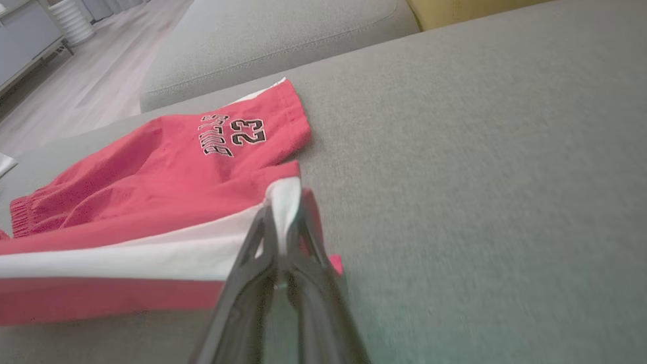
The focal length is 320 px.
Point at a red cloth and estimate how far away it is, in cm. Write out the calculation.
Pixel: (194, 154)
Edge pixels: (11, 219), (309, 132)
Size in pixels = sqrt((309 - 11)**2 + (219 - 132)**2) = 310 px
True size ~ 26.7 cm
Depth = focal length * true size / size in pixels = 320 * 26.7 / 310 = 27.6 cm
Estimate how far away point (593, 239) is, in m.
0.162
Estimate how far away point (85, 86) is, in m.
2.027
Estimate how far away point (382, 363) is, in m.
0.160
